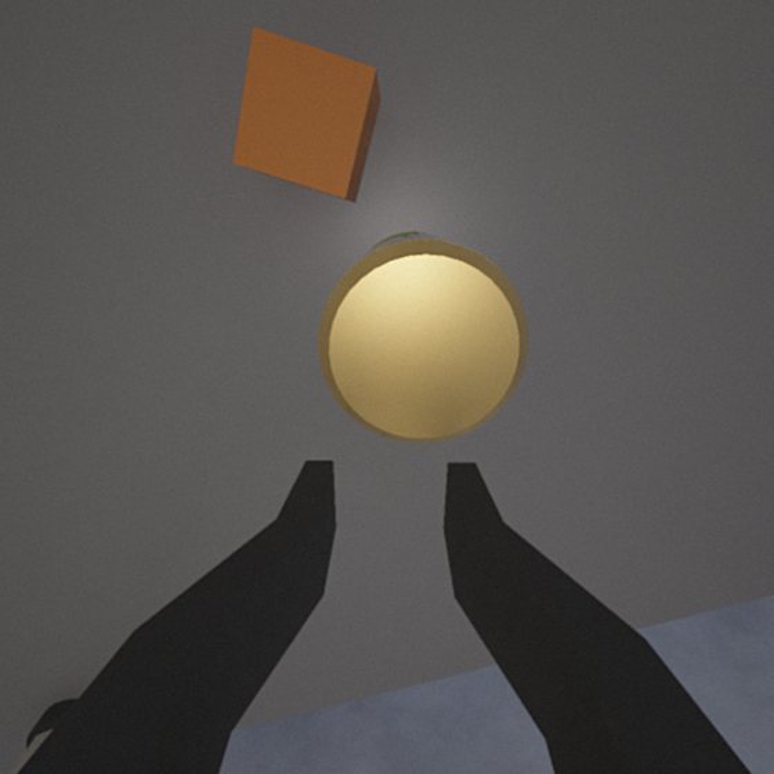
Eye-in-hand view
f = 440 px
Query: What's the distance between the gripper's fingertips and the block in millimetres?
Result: 153 mm.
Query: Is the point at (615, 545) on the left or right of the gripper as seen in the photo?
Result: Right.
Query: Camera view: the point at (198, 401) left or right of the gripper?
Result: Left.
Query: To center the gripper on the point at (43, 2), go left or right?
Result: Left.
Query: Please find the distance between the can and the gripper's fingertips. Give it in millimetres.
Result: 48 mm.
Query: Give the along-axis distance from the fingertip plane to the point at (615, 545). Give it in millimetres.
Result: 139 mm.
